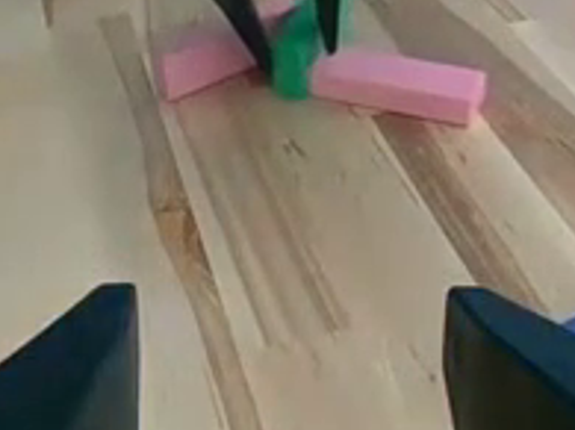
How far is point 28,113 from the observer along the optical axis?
0.442 meters

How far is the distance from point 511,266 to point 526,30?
0.535ft

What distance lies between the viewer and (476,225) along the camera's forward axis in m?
0.368

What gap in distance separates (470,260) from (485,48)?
0.144 m

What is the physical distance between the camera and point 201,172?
1.318 ft

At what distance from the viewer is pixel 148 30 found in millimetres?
492

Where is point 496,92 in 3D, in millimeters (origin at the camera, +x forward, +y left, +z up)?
(432, -92, 55)

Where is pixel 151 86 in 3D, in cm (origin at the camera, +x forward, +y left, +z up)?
(45.4, 6.5, 6.1)

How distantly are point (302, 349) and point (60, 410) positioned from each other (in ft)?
0.839

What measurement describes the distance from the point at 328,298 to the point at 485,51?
17.4cm

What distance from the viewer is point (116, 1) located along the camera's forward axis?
1.704ft

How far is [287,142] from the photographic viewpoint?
412 millimetres

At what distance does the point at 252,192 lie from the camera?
0.390 meters

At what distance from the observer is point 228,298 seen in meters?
0.347

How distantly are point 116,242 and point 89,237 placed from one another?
0.47 inches

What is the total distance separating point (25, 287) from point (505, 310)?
0.927 ft

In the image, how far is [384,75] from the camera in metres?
0.421

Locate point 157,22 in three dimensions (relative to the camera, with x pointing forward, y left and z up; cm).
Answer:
(49.9, 6.9, 10.2)

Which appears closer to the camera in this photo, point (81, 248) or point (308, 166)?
point (81, 248)
